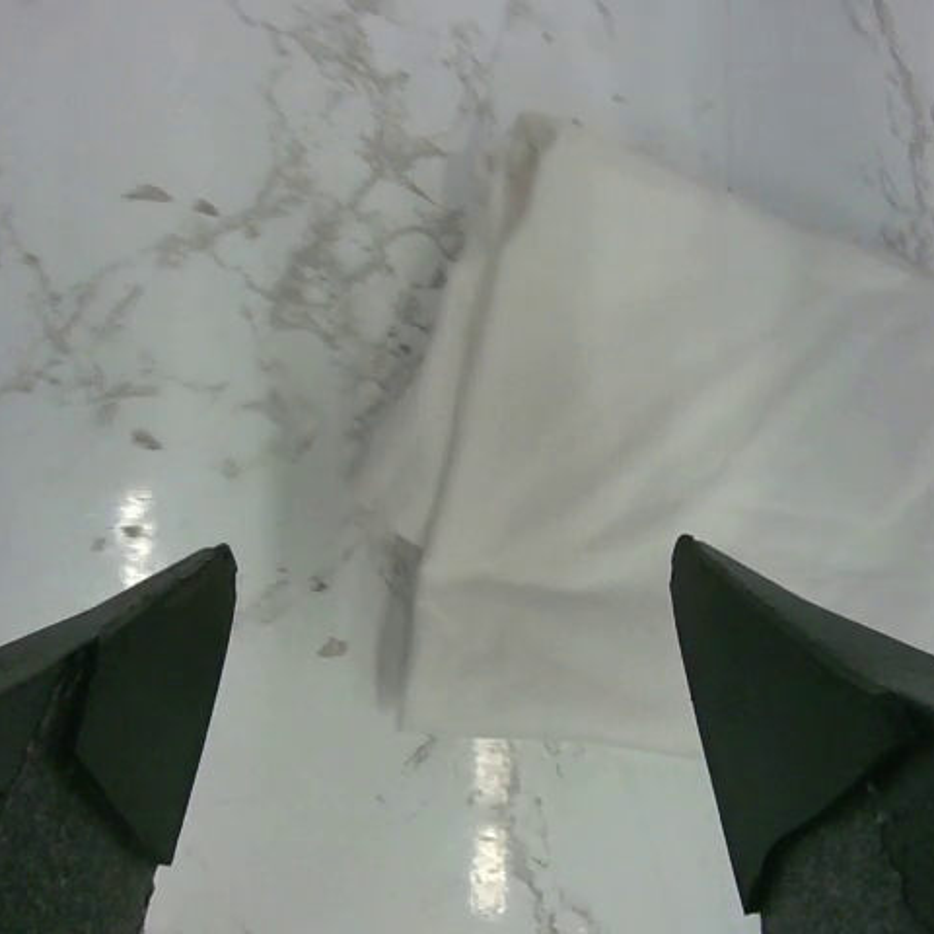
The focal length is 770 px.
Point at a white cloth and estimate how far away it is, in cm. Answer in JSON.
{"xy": [662, 360], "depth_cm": 29.3}
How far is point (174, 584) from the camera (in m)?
0.121
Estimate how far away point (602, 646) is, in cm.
29.6
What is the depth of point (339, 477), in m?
0.294
